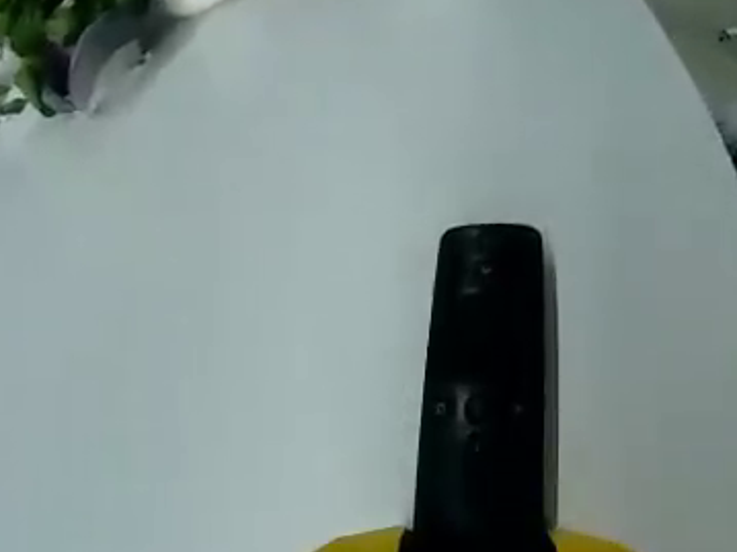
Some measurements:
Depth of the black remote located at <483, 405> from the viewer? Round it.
The camera is separated from the black remote located at <483, 405> by 11 centimetres.
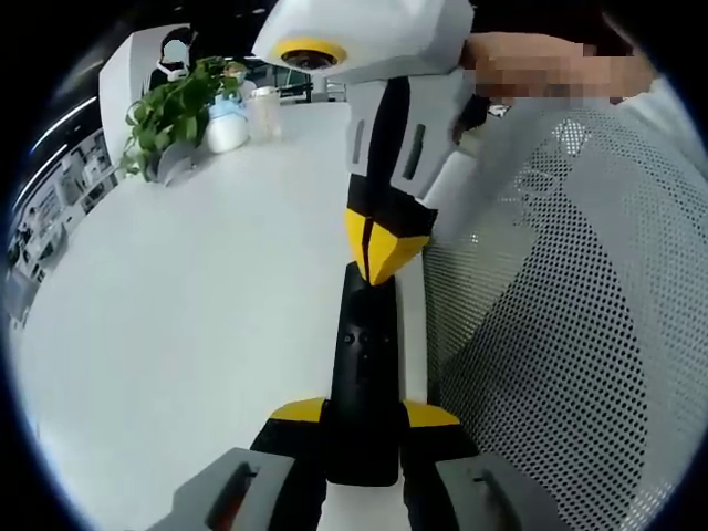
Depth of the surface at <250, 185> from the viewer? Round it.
The camera is separated from the surface at <250, 185> by 29 centimetres.
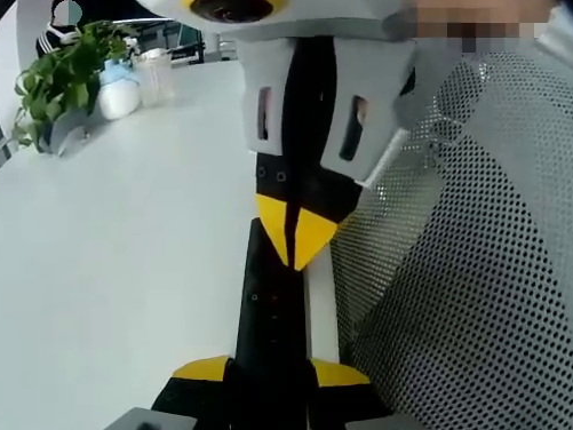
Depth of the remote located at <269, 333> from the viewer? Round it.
The camera is separated from the remote located at <269, 333> by 11 centimetres.
